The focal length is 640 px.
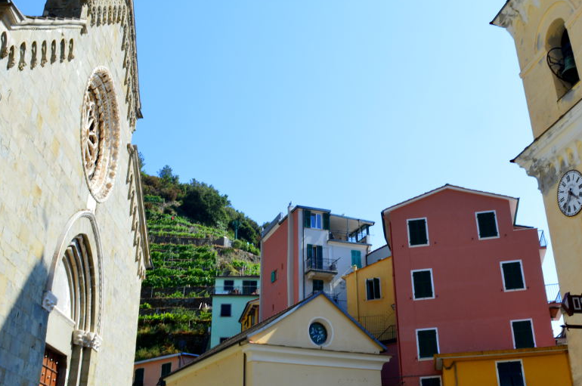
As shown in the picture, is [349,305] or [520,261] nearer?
[520,261]

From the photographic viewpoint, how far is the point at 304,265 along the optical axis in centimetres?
3712

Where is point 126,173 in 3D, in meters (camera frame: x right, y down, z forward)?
(-3.91, -0.48, 15.60)

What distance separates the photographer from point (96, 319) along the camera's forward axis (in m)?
13.3

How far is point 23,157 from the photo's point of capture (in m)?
9.67

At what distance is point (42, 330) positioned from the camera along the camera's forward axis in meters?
10.6

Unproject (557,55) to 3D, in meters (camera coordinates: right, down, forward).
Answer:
(7.13, -3.68, 16.53)

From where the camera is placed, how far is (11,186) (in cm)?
927

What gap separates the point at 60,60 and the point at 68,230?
295 centimetres

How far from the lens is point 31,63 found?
9.97 meters

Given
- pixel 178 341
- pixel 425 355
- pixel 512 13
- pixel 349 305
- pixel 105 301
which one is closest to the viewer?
pixel 105 301

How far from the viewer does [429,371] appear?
83.3 feet

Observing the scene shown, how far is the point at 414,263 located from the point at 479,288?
9.57 ft

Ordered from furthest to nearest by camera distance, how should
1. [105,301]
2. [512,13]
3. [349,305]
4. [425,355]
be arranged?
[349,305] → [425,355] → [512,13] → [105,301]

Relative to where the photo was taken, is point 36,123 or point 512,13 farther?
point 512,13

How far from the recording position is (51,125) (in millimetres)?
10781

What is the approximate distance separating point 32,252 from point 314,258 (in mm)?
28316

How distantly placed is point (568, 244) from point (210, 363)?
14.6 meters

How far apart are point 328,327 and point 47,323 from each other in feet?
45.6

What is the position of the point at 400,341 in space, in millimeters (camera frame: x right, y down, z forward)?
(4529, 6151, 26394)

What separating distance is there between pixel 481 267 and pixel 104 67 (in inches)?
731

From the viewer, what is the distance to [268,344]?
21937 mm
